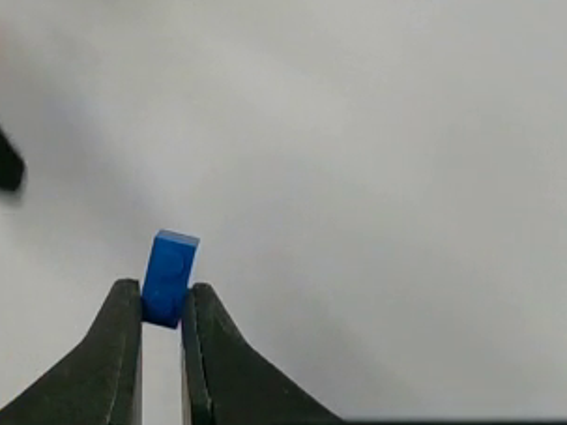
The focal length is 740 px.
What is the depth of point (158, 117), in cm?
39.1
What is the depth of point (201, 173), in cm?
36.9
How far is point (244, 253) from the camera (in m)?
0.346
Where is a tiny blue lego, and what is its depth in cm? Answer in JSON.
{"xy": [167, 264], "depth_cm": 13.5}
